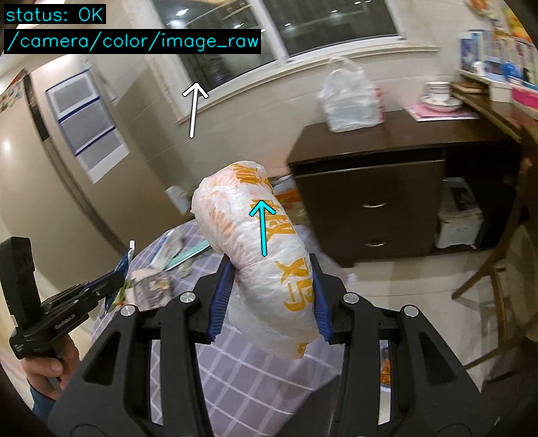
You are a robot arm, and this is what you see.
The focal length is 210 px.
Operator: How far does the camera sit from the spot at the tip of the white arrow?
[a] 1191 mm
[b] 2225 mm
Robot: a
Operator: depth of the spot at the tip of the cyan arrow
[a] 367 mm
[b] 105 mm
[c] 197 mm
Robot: b
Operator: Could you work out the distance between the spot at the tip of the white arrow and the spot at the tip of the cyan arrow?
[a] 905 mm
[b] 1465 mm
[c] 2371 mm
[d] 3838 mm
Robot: b
